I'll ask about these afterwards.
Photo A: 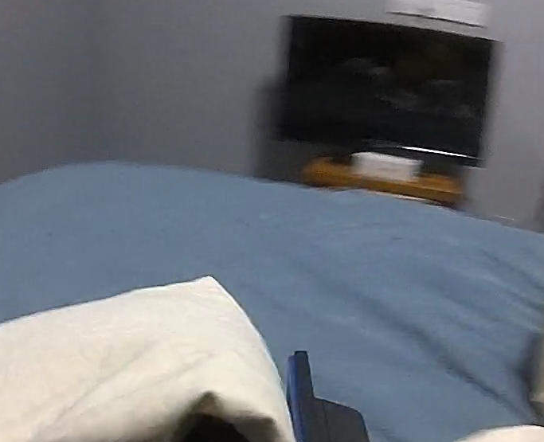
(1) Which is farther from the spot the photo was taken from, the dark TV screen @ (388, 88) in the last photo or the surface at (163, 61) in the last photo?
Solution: surface at (163, 61) in the last photo
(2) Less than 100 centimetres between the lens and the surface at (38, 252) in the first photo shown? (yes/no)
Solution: Yes
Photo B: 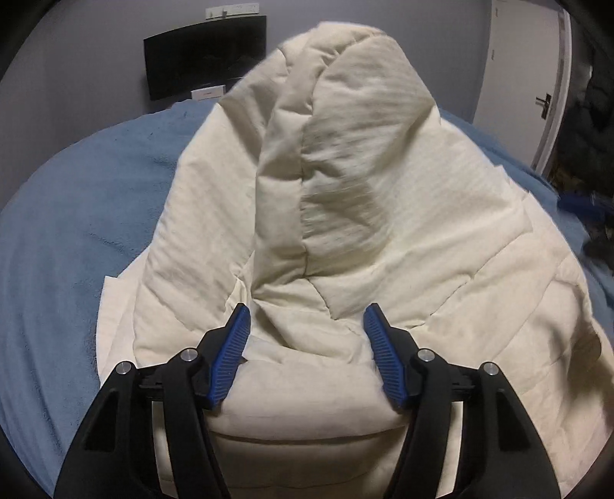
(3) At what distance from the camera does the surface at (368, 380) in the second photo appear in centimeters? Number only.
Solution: 7
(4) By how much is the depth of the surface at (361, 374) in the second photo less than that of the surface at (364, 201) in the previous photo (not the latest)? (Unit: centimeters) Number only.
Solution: 87
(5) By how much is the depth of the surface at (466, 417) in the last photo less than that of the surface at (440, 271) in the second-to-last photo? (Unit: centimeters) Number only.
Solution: 62
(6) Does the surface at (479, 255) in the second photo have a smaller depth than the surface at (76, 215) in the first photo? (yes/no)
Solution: Yes
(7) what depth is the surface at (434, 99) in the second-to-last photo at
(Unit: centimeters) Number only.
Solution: 148
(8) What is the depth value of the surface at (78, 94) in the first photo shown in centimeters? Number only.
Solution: 192
